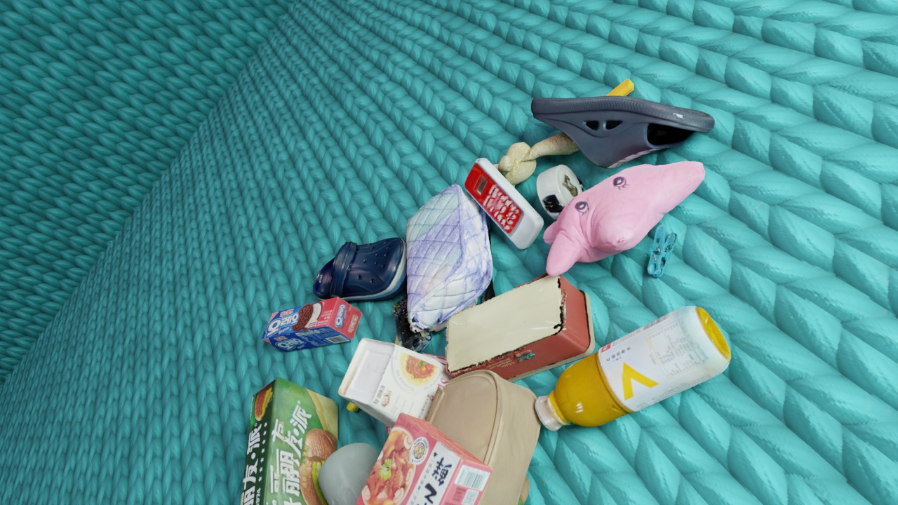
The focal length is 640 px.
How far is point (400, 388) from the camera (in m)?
0.734
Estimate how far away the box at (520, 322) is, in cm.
74.3
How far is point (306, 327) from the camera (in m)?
1.067
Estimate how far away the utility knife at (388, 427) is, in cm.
90.1
